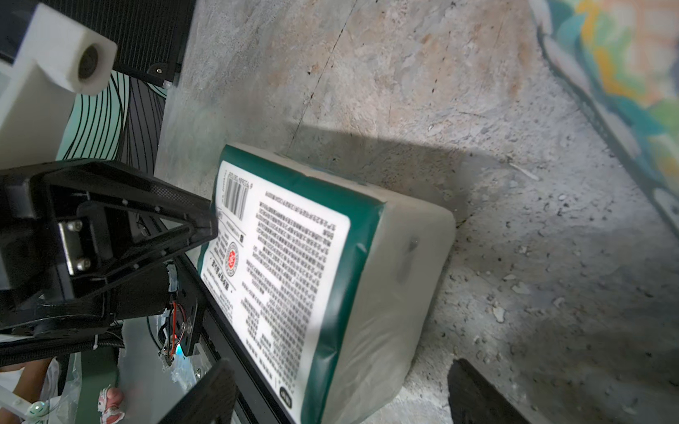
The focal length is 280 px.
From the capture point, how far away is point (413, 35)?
0.515ft

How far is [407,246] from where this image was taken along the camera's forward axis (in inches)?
4.14

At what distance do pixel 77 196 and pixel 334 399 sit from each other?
0.161 metres

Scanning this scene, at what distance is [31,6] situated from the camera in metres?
0.131

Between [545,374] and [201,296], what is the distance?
302mm

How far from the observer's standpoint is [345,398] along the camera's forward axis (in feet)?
0.341

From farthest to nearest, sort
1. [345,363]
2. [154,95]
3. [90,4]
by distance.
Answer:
[154,95] > [90,4] > [345,363]

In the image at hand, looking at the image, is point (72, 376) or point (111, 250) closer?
point (111, 250)

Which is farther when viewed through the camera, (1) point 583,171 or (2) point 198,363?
(2) point 198,363

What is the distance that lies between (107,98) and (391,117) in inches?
22.34

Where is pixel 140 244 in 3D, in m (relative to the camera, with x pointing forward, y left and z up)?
(0.168, 0.122, -0.019)

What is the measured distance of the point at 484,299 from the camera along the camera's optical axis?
0.117m

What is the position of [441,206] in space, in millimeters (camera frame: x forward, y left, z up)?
(135, -49, 3)

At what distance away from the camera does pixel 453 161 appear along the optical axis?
5.26 inches

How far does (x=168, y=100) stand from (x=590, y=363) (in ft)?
2.008

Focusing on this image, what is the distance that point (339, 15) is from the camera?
0.663 feet

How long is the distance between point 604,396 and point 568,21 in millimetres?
106

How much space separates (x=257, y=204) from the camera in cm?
14.0

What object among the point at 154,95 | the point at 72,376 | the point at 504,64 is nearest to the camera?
the point at 504,64

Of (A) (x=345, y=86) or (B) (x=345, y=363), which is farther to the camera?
(A) (x=345, y=86)

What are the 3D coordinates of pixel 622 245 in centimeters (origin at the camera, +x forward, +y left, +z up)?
(9.2, -9.2, -1.0)

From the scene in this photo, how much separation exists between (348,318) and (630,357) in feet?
0.291

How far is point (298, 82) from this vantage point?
0.229 metres
